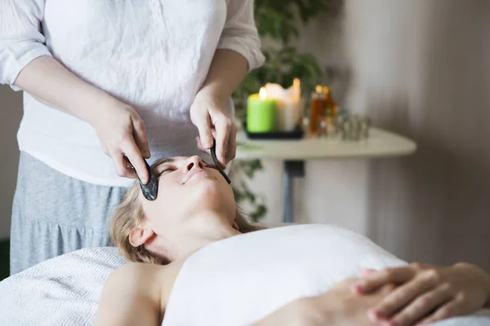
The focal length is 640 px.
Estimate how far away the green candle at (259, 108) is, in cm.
247.3
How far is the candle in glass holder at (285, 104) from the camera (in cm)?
250.2
